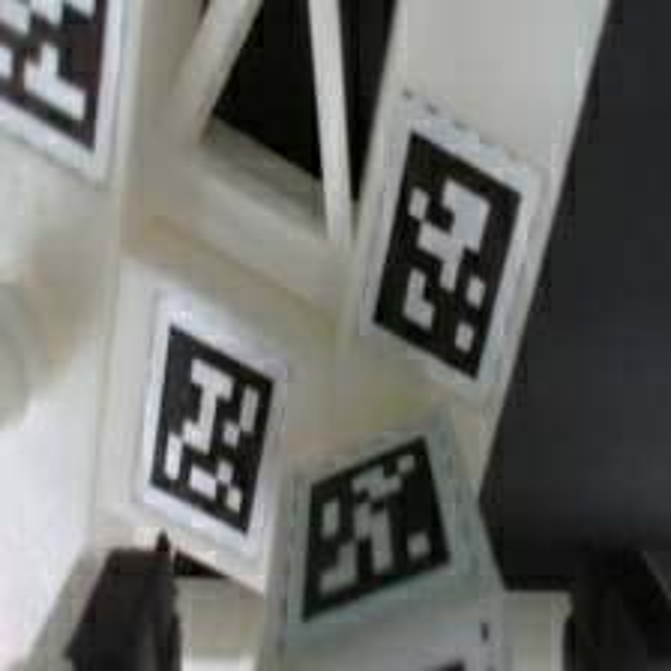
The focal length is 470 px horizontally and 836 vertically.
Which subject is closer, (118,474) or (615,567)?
(615,567)

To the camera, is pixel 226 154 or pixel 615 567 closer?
pixel 615 567

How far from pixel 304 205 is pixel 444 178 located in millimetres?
29

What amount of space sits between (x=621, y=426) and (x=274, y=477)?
11.8cm

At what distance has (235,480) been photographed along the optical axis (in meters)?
0.09

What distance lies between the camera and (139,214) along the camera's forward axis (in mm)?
90

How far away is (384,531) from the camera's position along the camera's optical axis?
70mm

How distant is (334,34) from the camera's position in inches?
3.43

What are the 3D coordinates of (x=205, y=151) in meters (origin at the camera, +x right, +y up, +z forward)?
(-0.027, 0.020, 0.093)

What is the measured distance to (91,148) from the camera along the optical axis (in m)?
0.08

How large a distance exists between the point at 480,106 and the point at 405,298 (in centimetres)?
2.2

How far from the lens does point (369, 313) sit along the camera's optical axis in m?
0.09

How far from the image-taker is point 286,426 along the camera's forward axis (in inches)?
3.59

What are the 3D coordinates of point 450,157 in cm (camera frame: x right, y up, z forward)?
(1.9, 1.7, 8.1)

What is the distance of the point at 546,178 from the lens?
8.1 cm

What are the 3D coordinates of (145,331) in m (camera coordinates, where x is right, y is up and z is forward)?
(-0.036, 0.000, 0.089)

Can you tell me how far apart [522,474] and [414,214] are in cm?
9.6

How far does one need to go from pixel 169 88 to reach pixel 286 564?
5.4cm

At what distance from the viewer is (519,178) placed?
81 millimetres
